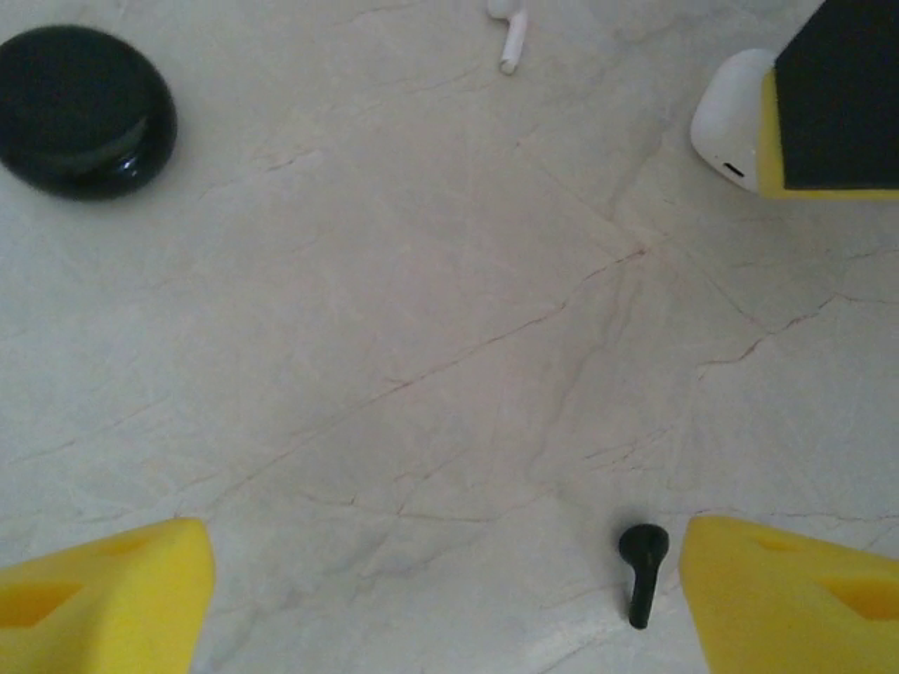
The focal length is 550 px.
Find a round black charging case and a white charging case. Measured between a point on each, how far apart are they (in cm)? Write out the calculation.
Round black charging case: at (84, 106), depth ≈ 14.8 cm
White charging case: at (729, 124), depth ≈ 19.6 cm
Offset across the image ≈ 20.1 cm
Depth offset = 19.6 − 14.8 = 4.8 cm
Distance = √(offset across the image² + depth offset²) = √(20.1² + 4.8²) = 20.7 cm
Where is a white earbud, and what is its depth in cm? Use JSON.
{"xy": [512, 35], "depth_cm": 19.3}
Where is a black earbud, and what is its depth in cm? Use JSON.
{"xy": [642, 570], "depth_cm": 17.0}
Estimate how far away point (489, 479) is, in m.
0.17
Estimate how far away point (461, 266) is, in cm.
18.2
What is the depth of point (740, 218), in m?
0.21
